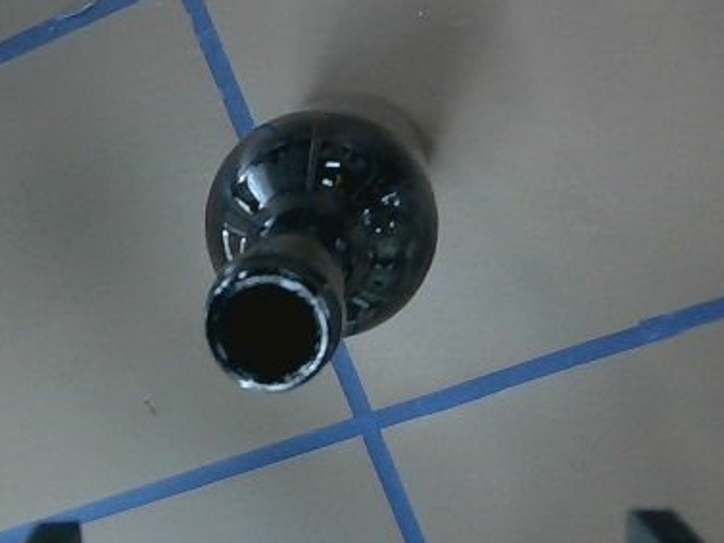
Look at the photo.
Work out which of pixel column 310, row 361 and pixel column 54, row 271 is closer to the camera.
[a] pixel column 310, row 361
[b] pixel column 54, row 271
[a] pixel column 310, row 361
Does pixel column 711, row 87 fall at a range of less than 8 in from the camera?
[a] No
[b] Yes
[a] No
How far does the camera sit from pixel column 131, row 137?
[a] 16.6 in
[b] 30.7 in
[a] 16.6 in
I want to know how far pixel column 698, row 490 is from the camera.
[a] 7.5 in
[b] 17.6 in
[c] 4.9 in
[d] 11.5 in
[b] 17.6 in
